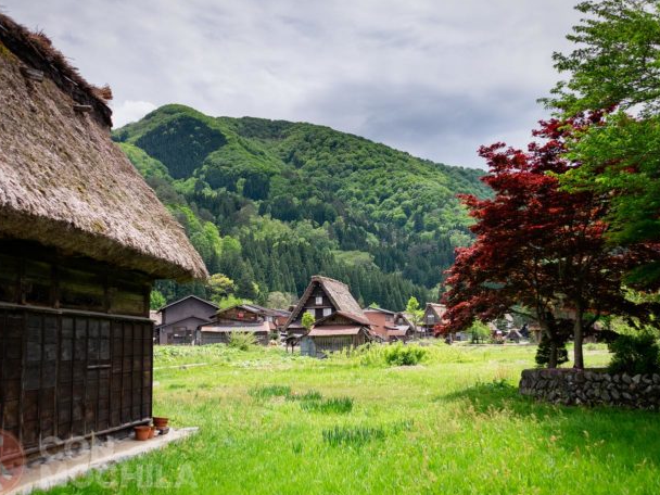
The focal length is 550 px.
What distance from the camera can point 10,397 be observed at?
7.31m

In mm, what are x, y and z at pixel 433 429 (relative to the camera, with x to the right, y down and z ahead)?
(1811, 3177, 9604)

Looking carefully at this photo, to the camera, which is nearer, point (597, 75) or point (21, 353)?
point (21, 353)

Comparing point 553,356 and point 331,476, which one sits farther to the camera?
point 553,356

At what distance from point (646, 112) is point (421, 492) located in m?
7.83

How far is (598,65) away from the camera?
10.4 metres

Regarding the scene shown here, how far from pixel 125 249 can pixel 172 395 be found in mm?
10612

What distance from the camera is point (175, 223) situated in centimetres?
1203

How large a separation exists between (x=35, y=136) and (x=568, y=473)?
886 cm

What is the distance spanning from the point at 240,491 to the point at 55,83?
892 cm

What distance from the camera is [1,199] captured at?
640 cm

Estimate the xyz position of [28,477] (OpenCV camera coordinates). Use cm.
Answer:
(-392, 299, 716)

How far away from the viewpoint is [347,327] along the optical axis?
165 feet

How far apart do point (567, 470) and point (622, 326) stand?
22.7 m

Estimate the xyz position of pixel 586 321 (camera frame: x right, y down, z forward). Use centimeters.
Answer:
(713, 207, 1527)

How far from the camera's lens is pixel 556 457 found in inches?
289

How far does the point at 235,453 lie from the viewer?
27.7 ft

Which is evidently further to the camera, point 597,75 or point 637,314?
point 637,314

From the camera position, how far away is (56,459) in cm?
814

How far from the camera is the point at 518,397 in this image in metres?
14.3

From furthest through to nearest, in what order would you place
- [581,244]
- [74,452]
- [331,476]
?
[581,244], [74,452], [331,476]

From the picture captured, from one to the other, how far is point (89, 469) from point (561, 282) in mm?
11916

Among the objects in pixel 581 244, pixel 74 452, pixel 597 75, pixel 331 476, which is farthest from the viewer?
pixel 581 244
